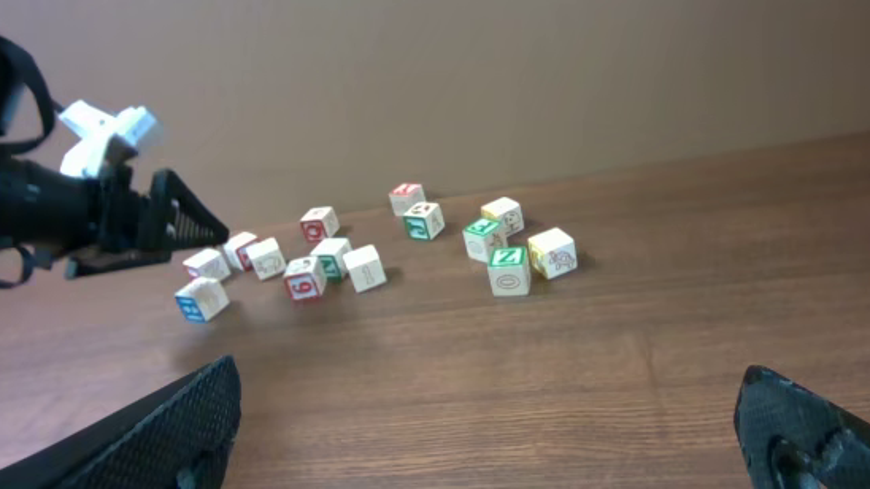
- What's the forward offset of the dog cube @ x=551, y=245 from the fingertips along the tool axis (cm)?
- 31.2 cm
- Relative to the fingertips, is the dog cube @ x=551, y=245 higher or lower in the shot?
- higher
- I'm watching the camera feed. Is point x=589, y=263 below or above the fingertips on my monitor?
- above
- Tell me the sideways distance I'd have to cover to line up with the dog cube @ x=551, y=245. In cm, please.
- right: 5.1 cm
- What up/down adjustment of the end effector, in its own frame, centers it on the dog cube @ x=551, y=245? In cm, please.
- down: 14.5 cm
